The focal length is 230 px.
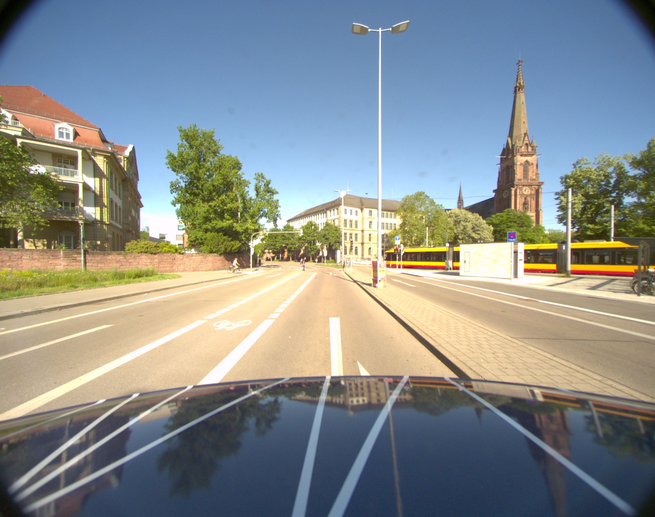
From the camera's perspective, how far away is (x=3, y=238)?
2713 centimetres

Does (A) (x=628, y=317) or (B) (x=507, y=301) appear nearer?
(A) (x=628, y=317)

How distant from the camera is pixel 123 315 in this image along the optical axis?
297 inches

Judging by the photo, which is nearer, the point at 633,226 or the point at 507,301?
the point at 507,301

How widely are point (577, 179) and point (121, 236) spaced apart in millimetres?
79729

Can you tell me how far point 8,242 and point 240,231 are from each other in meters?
26.9

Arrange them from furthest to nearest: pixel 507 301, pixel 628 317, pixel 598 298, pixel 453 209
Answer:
pixel 453 209 > pixel 598 298 > pixel 507 301 > pixel 628 317

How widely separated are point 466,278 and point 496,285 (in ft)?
14.8

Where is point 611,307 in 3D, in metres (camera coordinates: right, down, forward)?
(9.77, 1.60, 7.95)

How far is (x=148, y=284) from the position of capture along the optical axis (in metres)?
15.2

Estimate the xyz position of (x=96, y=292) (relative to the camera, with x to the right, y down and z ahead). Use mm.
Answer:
(-11614, 1597, 11491)

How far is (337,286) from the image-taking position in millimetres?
13953

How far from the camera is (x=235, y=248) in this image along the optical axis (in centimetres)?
3161

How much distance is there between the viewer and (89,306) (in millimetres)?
8961

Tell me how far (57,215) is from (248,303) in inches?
1395

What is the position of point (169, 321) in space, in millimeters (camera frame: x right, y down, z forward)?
(-4575, 1734, 6600)

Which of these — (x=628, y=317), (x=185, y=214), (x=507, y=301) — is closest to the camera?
(x=628, y=317)

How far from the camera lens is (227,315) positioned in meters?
7.20

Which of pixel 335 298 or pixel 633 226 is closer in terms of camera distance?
pixel 335 298

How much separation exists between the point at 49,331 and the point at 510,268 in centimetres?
2358

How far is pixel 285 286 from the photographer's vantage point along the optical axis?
14254 mm

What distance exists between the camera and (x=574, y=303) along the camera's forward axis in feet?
28.7

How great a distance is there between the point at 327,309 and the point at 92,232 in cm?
3735
